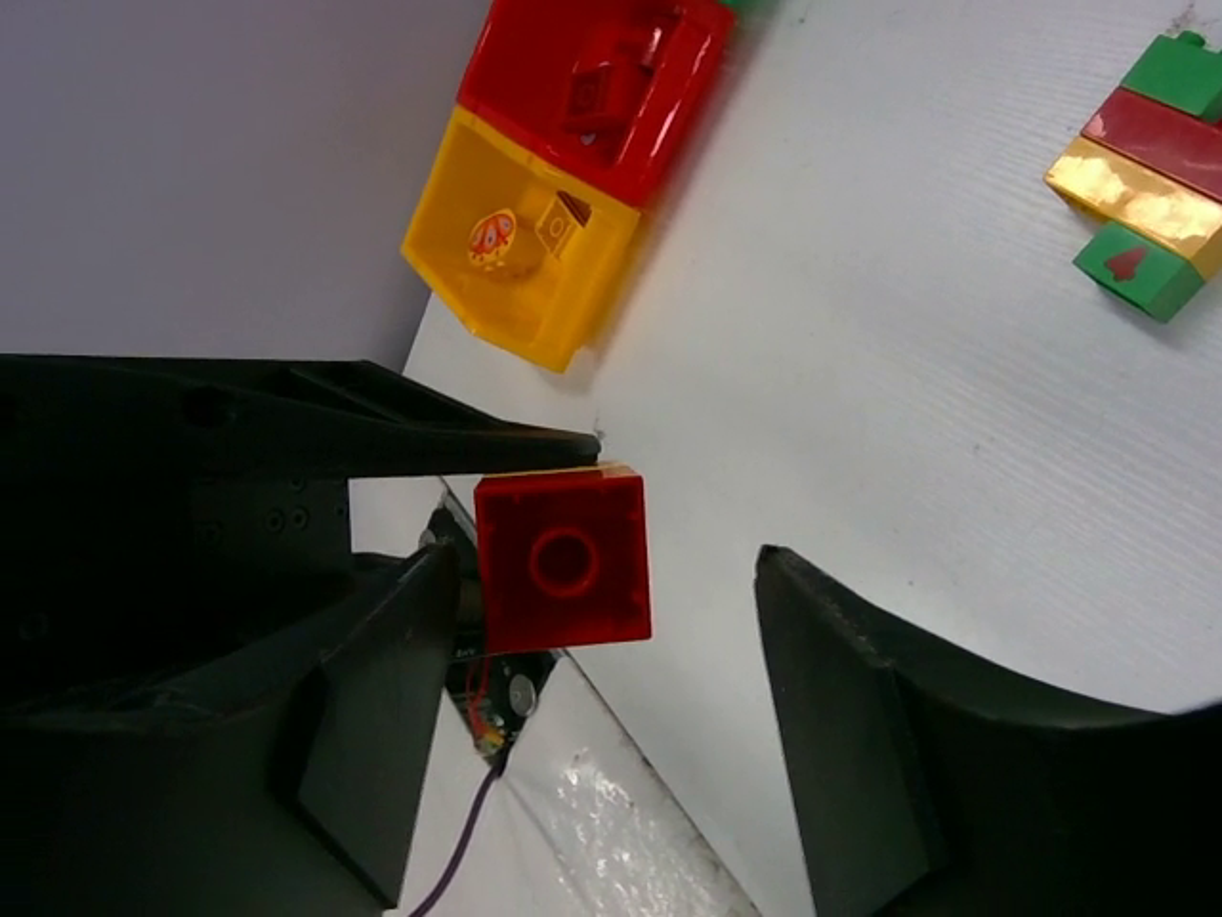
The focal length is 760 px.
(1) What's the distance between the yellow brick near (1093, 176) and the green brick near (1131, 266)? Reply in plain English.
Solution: Approximately 39 mm.
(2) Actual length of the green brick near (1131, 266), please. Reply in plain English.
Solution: around 39 mm
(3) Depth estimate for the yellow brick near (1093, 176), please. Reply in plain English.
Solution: About 277 mm from the camera.
